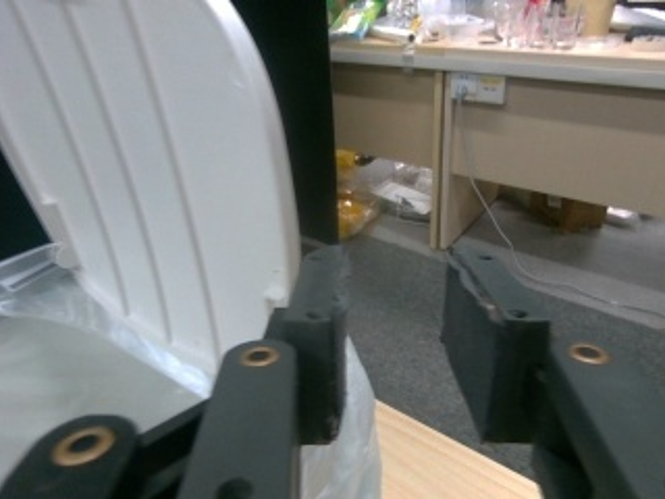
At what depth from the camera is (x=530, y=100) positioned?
1.262 m

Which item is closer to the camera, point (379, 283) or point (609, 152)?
point (609, 152)

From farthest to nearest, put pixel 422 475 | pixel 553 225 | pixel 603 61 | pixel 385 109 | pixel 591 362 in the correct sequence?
pixel 553 225, pixel 385 109, pixel 603 61, pixel 422 475, pixel 591 362

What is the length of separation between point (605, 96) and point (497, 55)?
30.7 centimetres

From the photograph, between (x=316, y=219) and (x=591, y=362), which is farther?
(x=316, y=219)

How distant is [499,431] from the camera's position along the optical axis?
77mm

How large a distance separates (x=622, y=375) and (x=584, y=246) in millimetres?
1844

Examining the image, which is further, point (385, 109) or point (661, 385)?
point (385, 109)

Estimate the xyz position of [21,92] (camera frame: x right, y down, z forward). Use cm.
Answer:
(-12.6, -6.4, 18.9)

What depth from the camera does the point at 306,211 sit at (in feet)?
4.449

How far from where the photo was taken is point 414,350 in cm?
131.5

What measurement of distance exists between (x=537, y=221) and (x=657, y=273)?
47.2cm

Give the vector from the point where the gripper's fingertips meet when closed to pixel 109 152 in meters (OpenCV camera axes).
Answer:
(-0.098, -0.043, 0.060)

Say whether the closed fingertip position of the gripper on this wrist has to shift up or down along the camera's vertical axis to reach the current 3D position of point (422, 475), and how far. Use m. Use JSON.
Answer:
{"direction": "down", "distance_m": 0.178}

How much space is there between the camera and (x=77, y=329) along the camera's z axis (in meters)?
0.237

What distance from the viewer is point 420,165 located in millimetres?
1608

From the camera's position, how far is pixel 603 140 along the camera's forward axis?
1.204m

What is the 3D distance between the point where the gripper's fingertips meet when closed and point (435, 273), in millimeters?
1534

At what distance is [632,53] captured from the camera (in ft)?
3.633

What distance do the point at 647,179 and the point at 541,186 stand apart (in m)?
0.285

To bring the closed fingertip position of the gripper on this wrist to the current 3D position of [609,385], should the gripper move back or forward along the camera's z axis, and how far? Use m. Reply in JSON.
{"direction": "back", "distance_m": 0.052}

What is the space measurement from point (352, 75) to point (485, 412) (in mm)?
1623

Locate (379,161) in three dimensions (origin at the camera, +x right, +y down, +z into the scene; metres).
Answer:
(0.240, -0.449, 2.291)

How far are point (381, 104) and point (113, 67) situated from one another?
4.983 feet

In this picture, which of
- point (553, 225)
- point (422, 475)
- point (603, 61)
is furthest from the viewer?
point (553, 225)

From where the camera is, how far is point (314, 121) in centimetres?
125.2

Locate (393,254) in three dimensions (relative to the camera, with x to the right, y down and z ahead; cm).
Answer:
(23.6, 2.0, 172.1)
